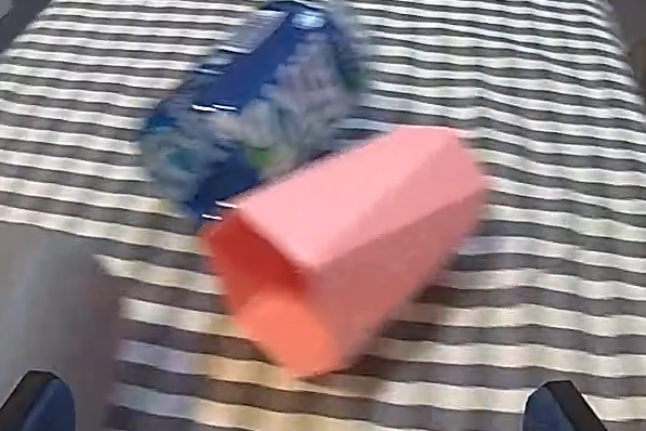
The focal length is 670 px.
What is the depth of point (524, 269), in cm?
26.5
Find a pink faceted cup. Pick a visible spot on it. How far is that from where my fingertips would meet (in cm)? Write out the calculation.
Where the fingertips would meet: pixel (307, 385), depth ≈ 12.9 cm
Pink faceted cup: pixel (346, 250), depth ≈ 20.2 cm
Ahead = object depth − fingertip depth = 20.2 − 12.9 = 7.3 cm
Right of the fingertips ≈ 1.2 cm
Down from the fingertips ≈ -2.2 cm
Straight-line distance = √(ahead² + right² + down²) = √(7.3² + 1.2² + (-2.2)²) = 7.7 cm
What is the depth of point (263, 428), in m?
0.219
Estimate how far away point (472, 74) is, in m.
0.373
